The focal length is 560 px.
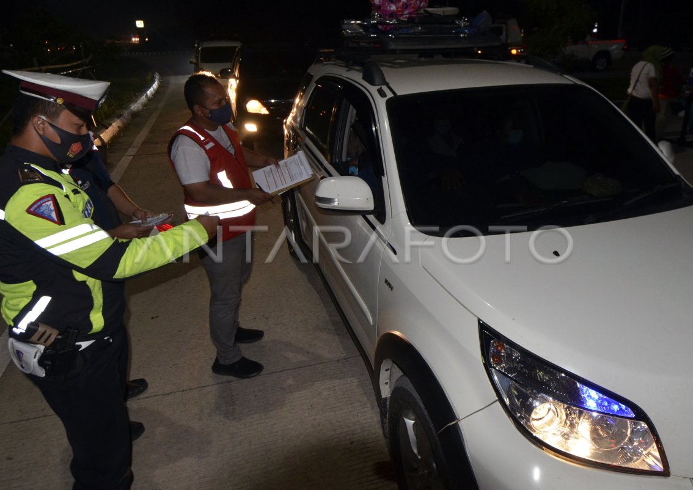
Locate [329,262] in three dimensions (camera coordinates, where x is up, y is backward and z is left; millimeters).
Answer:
(-117, -3740, 116)

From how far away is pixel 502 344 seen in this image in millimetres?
1906

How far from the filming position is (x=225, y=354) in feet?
11.9

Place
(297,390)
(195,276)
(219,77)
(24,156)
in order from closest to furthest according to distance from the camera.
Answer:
(24,156) → (297,390) → (195,276) → (219,77)

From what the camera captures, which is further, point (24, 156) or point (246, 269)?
point (246, 269)

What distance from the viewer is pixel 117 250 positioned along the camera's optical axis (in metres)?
2.10

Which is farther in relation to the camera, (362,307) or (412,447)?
(362,307)

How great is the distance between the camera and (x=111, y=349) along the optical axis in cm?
239

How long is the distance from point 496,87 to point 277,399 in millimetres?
2252

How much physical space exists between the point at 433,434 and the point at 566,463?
49 centimetres

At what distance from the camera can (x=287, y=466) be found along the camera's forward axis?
295 centimetres

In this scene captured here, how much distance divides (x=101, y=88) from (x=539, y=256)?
74.0 inches

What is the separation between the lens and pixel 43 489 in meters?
2.88

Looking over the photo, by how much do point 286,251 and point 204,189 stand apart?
109 inches

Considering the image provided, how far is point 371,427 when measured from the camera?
3.20 meters

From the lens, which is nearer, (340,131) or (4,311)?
(4,311)

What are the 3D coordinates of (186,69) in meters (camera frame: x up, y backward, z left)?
(9.30, -29.81, 8.49)

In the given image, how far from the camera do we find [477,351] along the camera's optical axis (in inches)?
75.7

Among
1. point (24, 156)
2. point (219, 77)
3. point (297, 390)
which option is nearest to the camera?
point (24, 156)

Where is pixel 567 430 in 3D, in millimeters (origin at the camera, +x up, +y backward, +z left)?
(-590, -1771, -703)

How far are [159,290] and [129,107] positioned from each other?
11145mm

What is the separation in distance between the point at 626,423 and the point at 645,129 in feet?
25.8

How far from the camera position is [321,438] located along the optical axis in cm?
313
